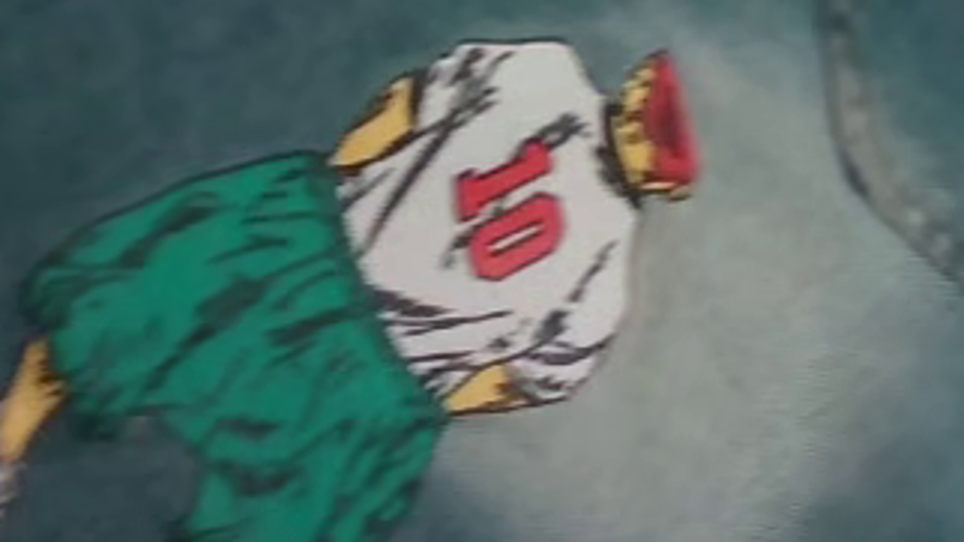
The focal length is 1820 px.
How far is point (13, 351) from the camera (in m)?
0.23
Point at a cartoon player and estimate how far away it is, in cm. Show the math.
Pixel: (297, 312)
Opposite edges: (216, 175), (388, 531)
Size in the image = √((388 − 216)² + (531 − 175)²) = 395 px
Actual size ≈ 5.7 cm
Distance from the camera = focal length × actual size / size in the image = 1820 × 5.7 / 395 = 26.3 cm
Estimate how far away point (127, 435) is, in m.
0.24
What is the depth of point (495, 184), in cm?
29.7
